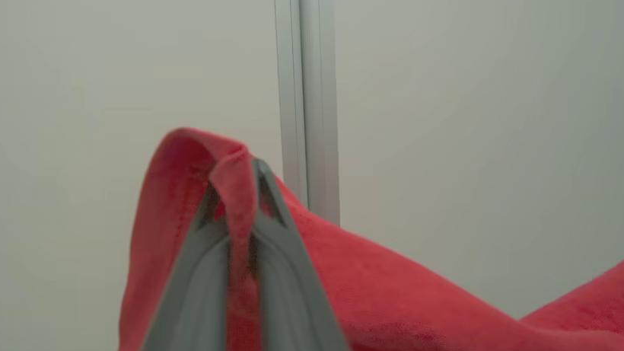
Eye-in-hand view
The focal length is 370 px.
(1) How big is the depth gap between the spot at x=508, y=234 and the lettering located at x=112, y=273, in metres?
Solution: lettering not visible
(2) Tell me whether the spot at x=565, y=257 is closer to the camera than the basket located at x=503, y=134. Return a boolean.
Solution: not visible
